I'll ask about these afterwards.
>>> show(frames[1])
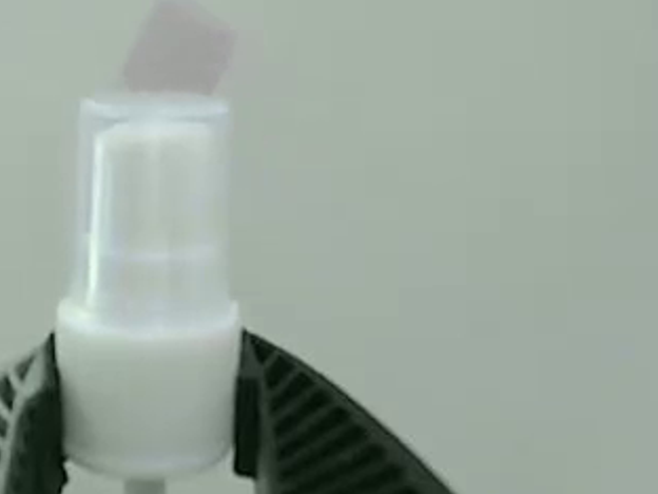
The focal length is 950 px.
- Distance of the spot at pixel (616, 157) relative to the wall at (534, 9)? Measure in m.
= 0.101
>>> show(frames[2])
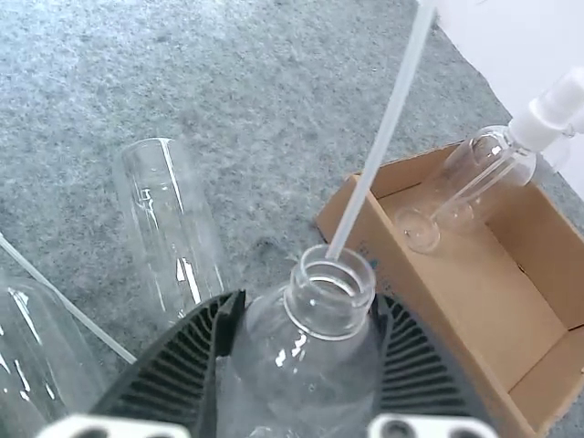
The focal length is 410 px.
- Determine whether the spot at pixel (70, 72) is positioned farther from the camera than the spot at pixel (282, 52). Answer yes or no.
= No.
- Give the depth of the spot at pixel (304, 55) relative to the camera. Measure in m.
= 0.365
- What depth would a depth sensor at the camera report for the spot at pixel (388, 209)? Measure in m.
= 0.301
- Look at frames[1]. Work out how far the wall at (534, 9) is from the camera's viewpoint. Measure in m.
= 0.535
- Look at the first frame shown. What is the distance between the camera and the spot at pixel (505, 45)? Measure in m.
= 0.537
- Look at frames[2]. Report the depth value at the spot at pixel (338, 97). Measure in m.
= 0.352
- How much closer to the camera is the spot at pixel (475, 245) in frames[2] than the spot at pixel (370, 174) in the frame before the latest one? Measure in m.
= 0.224
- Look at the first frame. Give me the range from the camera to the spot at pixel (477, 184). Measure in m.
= 0.557
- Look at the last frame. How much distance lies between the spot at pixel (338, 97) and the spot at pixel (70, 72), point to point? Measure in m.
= 0.200
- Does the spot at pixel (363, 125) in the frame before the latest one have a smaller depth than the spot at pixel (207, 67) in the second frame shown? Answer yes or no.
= No.
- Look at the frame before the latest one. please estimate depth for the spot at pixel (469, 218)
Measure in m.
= 0.562
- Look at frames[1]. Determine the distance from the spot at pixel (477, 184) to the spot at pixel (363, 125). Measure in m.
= 0.076
